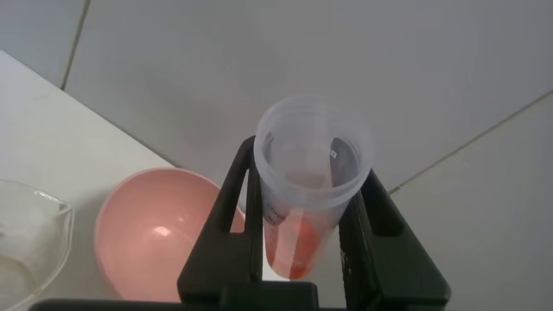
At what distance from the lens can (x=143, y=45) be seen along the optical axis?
11.80 inches

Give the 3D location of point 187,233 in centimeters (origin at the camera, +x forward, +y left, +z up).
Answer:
(31.3, 9.7, -8.4)

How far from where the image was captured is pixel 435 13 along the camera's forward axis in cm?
23.7

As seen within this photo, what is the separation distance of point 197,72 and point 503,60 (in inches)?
11.58

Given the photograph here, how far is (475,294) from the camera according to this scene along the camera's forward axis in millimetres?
440

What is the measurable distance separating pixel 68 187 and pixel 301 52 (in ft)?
0.904

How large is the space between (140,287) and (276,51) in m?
0.263

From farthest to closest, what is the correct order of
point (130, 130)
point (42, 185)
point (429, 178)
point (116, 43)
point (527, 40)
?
point (130, 130)
point (429, 178)
point (116, 43)
point (42, 185)
point (527, 40)

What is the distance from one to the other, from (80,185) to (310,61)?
0.899ft

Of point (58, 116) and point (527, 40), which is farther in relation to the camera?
point (58, 116)

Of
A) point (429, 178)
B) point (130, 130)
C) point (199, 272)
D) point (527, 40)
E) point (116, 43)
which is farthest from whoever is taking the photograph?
point (130, 130)

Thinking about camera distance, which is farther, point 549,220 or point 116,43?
point 549,220

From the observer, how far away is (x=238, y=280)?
0.067 m

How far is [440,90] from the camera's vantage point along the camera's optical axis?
0.272m

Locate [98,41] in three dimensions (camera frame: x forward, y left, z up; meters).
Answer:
(0.306, 0.193, 0.129)

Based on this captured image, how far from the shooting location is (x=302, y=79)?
290 millimetres

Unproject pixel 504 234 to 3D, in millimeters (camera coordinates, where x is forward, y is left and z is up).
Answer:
(359, -297, -98)

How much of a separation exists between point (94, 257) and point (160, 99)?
0.183m

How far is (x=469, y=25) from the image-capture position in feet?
0.778

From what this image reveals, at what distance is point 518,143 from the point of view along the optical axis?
287 millimetres

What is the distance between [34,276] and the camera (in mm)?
227

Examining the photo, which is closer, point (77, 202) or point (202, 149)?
point (77, 202)

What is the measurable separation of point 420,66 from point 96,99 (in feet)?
1.221
